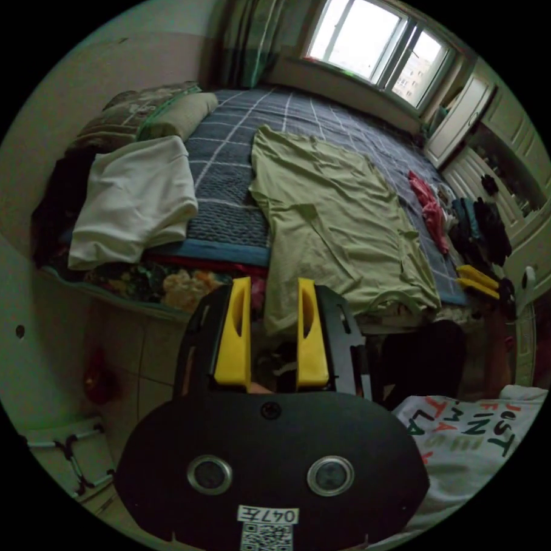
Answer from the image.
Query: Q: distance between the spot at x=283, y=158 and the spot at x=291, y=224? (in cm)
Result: ~30.9 centimeters
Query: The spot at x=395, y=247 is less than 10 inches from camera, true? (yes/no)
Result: no
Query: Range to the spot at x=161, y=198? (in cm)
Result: ~29.3 centimeters
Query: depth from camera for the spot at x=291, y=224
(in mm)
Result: ~362 millimeters
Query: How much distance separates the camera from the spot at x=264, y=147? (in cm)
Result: ~50.3 centimeters
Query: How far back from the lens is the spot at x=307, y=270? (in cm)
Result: ~33.0 centimeters
